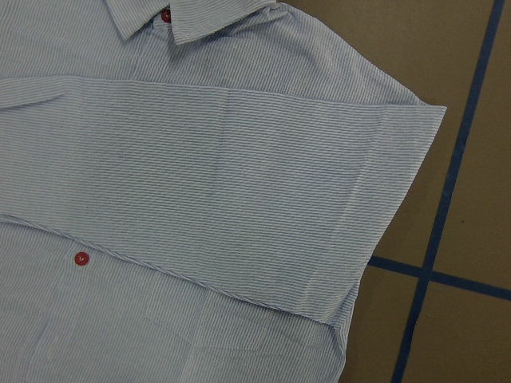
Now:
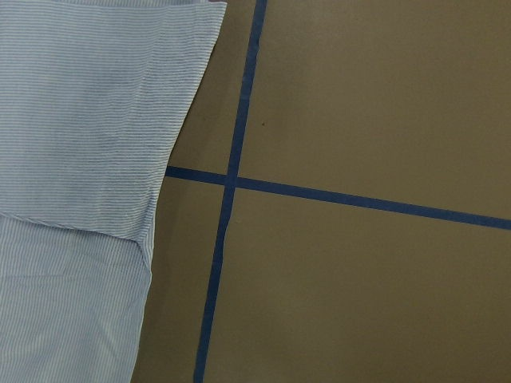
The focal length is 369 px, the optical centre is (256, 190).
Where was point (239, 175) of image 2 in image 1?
[434, 269]
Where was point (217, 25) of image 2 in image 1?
[435, 128]
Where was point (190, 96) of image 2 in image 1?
[403, 194]
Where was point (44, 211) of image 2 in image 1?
[251, 289]
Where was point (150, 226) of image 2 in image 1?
[348, 313]
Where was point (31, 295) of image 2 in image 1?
[227, 368]
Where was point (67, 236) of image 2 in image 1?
[267, 314]
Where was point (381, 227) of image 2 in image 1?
out of view
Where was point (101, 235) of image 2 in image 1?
[299, 317]
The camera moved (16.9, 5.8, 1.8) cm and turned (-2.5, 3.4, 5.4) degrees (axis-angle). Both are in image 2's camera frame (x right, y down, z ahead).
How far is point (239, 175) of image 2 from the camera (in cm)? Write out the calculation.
Same point in image 1: (434, 269)
Lens distortion: small
Without the rotation = (434, 269) rotated by (2.5, -3.4, -5.4) degrees = (412, 235)
Disparity in x = 412 − 239 = 173 px
Pixels from centre = 412 − 256 = 156 px
Depth = (focal length × move right − pixels from centre × move ahead) ÷ disparity = (369 × 16.9 − 156 × 1.8) ÷ 173 = (6236.1 − 280.8) ÷ 173 = 5955.3 ÷ 173 = 34.4 cm
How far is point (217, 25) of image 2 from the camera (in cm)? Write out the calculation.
Same point in image 1: (435, 128)
Lens distortion: small
Without the rotation = (435, 128) rotated by (2.5, -3.4, -5.4) degrees = (403, 98)
Disparity in x = 403 − 217 = 186 px
Pixels from centre = 403 − 256 = 147 px
Depth = (focal length × move right − pixels from centre × move ahead) ÷ disparity = (369 × 16.9 − 147 × 1.8) ÷ 186 = (6236.1 − 264.6) ÷ 186 = 5971.5 ÷ 186 = 32.1 cm
